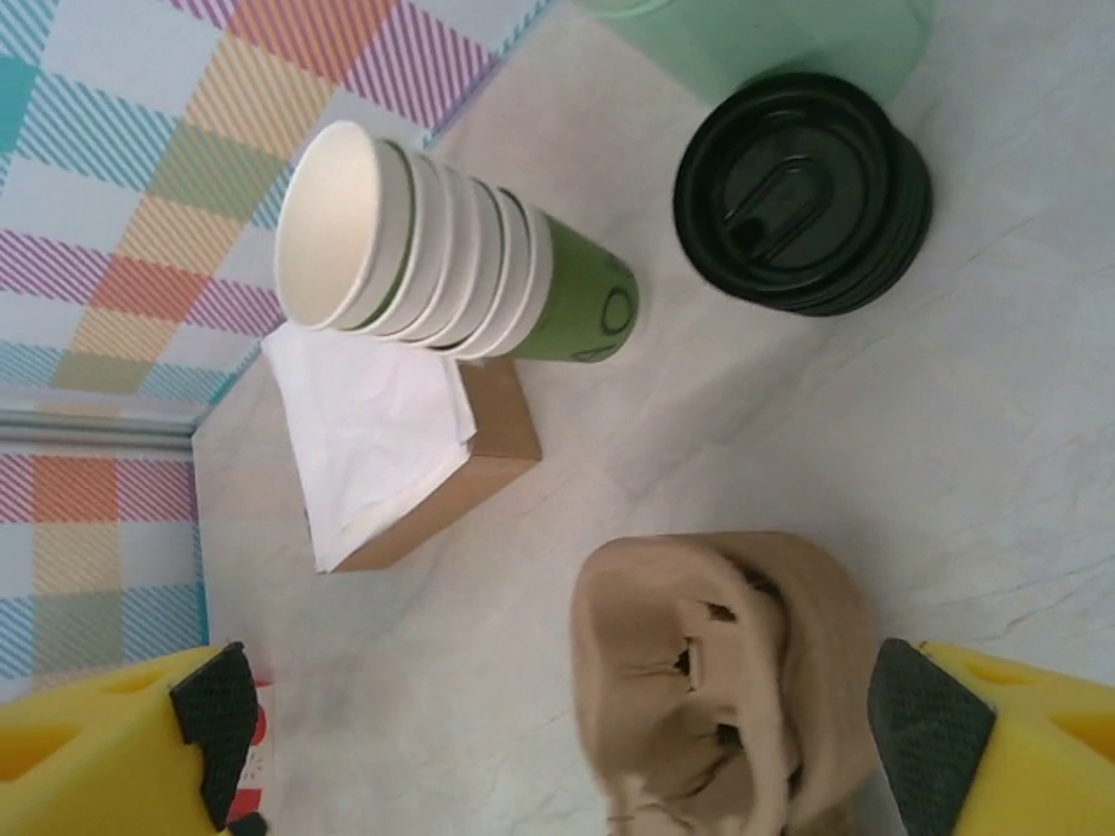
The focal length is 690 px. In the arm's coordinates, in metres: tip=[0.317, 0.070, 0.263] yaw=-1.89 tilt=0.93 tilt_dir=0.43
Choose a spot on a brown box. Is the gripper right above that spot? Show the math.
Brown box: pixel (506, 443)
Where the gripper would land: (980, 578)
Error right in the image ≈ -0.246 m
Error up in the image ≈ 0.077 m
Image right, in the arm's axes = (cos(yaw), sin(yaw)) = (cos(-1.89), sin(-1.89)) = (-0.314, -0.949)
Image up, in the arm's axes = (-sin(yaw), cos(yaw)) = (0.949, -0.314)
Move = error right * image right + error up * image up = -0.246 * (-0.314, -0.949) + 0.077 * (0.949, -0.314) = (0.150, 0.209) m
Target = tip + move = (0.317, 0.070) + (0.150, 0.209) = (0.467, 0.279) m
Distance to move = sqrt(0.150^2 + 0.209^2) = 0.257 m
Lined up (within 0.02 m)? 0.257 >= 0.02, so no
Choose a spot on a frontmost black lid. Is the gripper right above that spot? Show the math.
Frontmost black lid: pixel (791, 173)
Where the gripper would land: (980, 578)
Error right in the image ≈ -0.042 m
Error up in the image ≈ 0.169 m
Image right, in the arm's axes = (cos(yaw), sin(yaw)) = (cos(-1.89), sin(-1.89)) = (-0.314, -0.949)
Image up, in the arm's axes = (-sin(yaw), cos(yaw)) = (0.949, -0.314)
Move = error right * image right + error up * image up = -0.042 * (-0.314, -0.949) + 0.169 * (0.949, -0.314) = (0.174, -0.013) m
Target = tip + move = (0.317, 0.070) + (0.174, -0.013) = (0.491, 0.057) m
Distance to move = sqrt(0.174^2 + (-0.013)^2) = 0.174 m
Lined up (within 0.02 m)? 0.174 >= 0.02, so no
